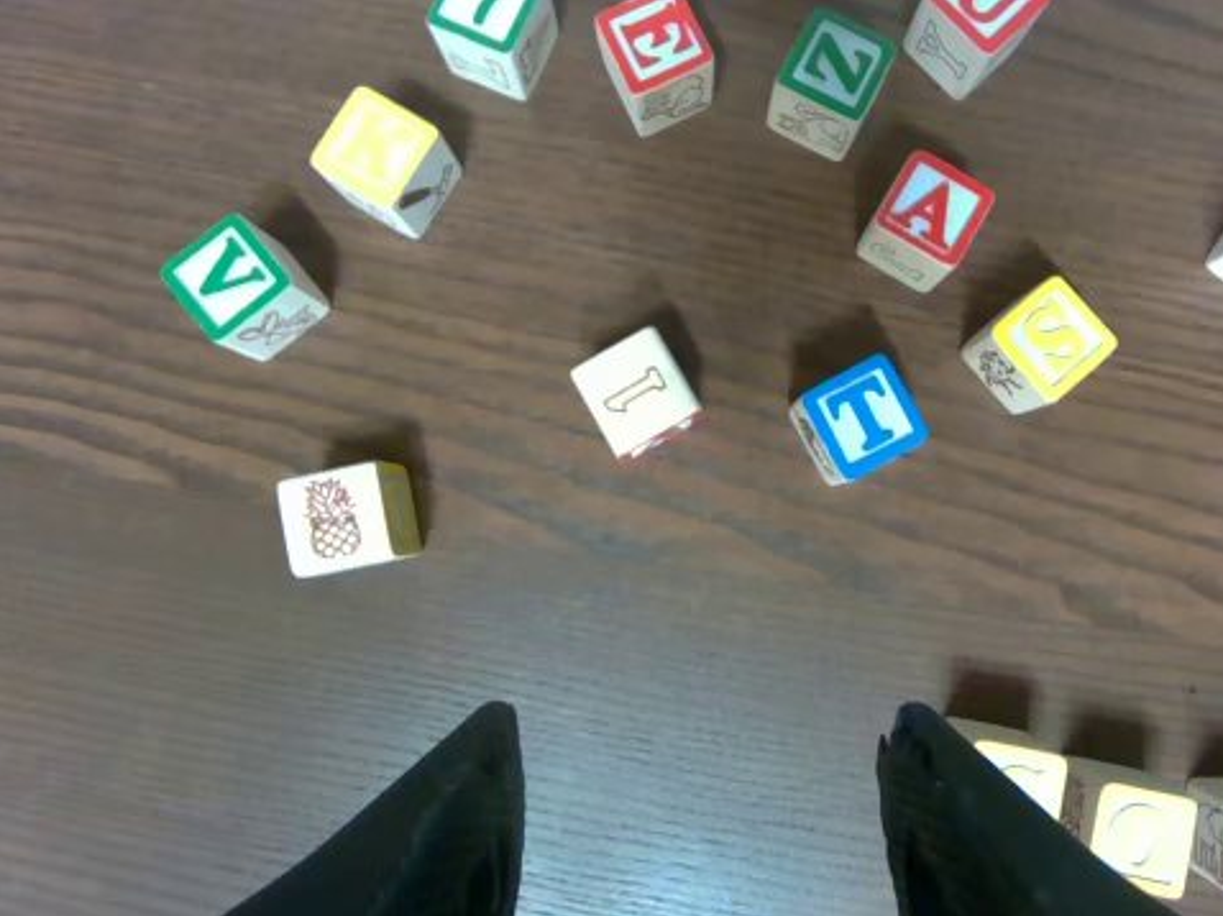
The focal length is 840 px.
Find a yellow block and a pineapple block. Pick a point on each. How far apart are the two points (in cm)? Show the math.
Yellow block: pixel (374, 147), depth ≈ 25.6 cm
Pineapple block: pixel (346, 505), depth ≈ 24.7 cm
Gap in the image plane ≈ 11.1 cm
Depth gap = 25.6 − 24.7 = 0.9 cm
Distance = √(gap in the image plane² + depth gap²) = √(11.1² + 0.9²) = 11.1 cm
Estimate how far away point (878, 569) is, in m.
0.280
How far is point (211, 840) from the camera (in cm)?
26.9
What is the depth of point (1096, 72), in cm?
29.6
